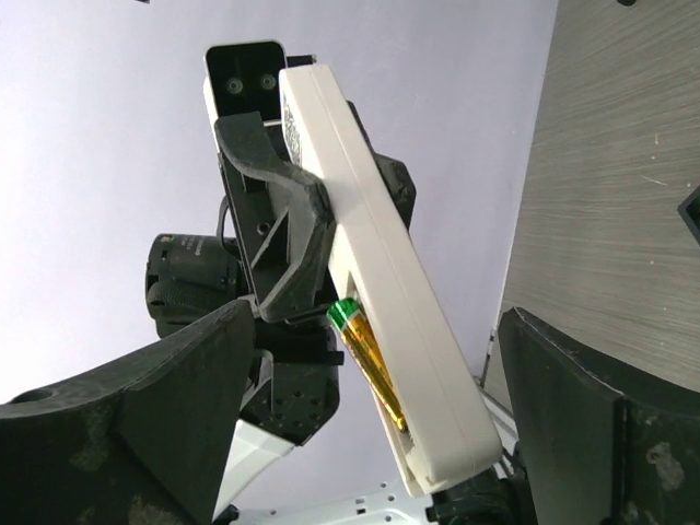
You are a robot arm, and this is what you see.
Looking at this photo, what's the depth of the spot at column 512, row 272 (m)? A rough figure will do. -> roughly 0.66 m
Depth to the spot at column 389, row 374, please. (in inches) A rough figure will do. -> roughly 5 in
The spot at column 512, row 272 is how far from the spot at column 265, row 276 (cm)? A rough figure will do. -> roughly 53 cm
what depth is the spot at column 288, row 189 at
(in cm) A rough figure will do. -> roughly 16 cm
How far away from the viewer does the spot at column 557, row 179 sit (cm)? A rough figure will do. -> roughly 58 cm
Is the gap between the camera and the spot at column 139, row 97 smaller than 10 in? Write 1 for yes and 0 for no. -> 0
